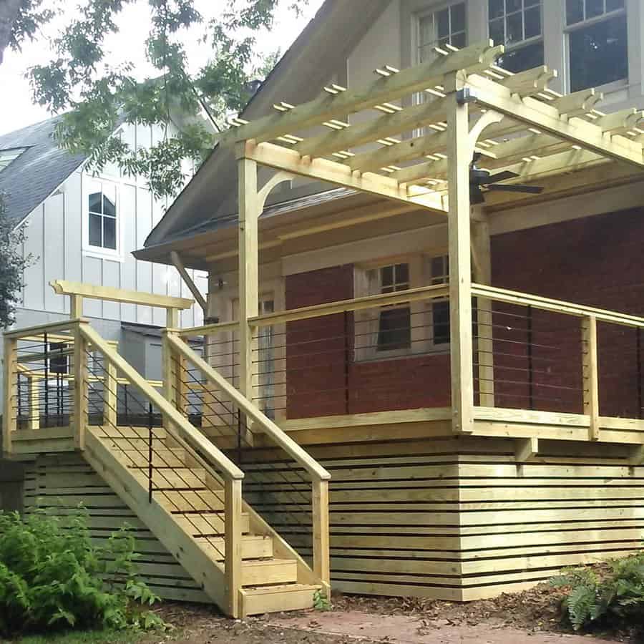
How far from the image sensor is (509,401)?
12602 millimetres

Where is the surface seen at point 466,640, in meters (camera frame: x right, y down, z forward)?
(0.98, 2.17, 7.48)

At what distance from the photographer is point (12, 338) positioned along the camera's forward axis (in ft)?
39.6

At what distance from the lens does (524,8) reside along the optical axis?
13125 mm

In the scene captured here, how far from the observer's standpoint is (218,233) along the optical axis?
1500 cm

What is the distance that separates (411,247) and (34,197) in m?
10.6

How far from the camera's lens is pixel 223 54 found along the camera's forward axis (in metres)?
22.5

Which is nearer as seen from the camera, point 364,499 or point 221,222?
point 364,499

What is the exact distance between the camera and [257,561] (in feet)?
30.0

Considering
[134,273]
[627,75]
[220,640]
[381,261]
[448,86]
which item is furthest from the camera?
[134,273]

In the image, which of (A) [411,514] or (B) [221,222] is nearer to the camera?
(A) [411,514]

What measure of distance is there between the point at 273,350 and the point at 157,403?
575cm

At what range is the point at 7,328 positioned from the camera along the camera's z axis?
19.6 meters

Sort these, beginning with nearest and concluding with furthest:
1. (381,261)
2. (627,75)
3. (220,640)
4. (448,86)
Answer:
1. (220,640)
2. (448,86)
3. (627,75)
4. (381,261)

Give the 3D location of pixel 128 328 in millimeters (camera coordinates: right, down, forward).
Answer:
(-3950, 124, 22422)

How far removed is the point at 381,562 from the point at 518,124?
4244 millimetres

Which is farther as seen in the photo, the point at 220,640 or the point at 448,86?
the point at 448,86

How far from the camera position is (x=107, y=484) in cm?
1034

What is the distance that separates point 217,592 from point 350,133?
14.8 ft

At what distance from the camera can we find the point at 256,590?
8.69 m

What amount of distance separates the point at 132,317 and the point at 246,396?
12593mm

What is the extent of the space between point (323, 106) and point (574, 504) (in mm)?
4325

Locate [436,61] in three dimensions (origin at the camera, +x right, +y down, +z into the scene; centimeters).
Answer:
(96, -218, 919)
